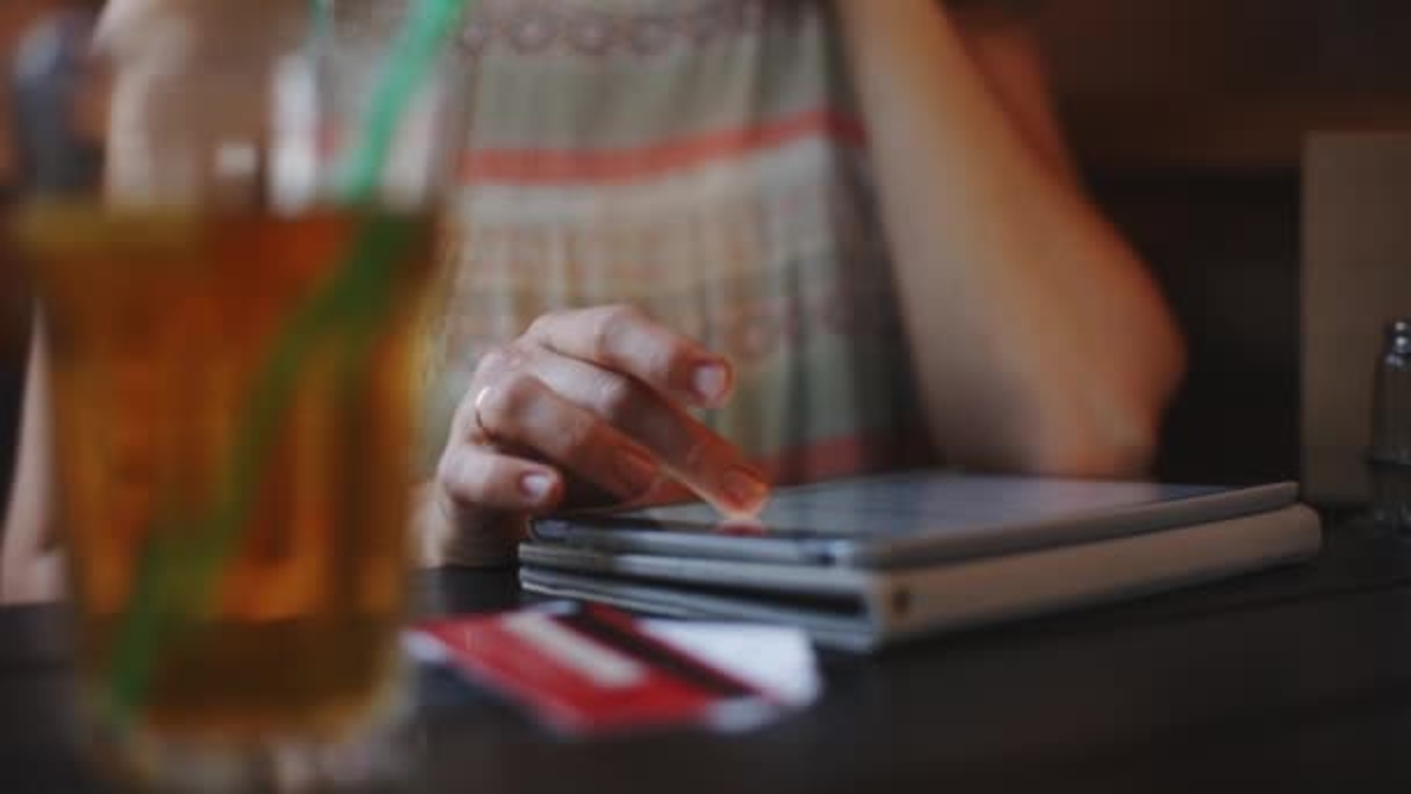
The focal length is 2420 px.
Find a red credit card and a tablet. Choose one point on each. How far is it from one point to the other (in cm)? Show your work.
Red credit card: at (590, 669), depth ≈ 55.9 cm
Tablet: at (913, 521), depth ≈ 63.1 cm
Difference in the image plane ≈ 8.6 cm
Depth difference = 63.1 - 55.9 = 7.2 cm
Distance = √(difference in the image plane² + depth difference²) = √(8.6² + 7.2²) = 11.2 cm
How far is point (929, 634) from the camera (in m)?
0.590
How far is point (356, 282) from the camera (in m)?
0.497
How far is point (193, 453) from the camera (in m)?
0.493
